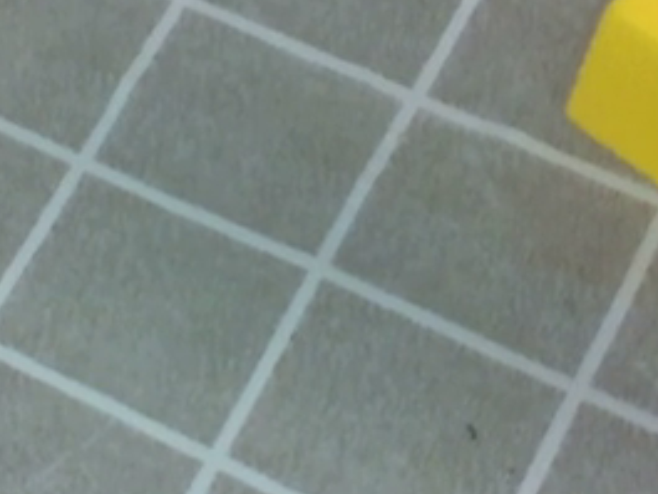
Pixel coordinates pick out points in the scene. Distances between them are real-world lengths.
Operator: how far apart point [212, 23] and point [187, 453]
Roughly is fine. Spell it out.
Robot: nine centimetres
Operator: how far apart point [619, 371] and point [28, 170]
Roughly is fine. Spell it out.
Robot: eleven centimetres
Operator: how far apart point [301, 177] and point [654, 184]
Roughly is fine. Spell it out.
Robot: six centimetres
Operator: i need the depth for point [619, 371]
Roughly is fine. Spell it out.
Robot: twenty-six centimetres
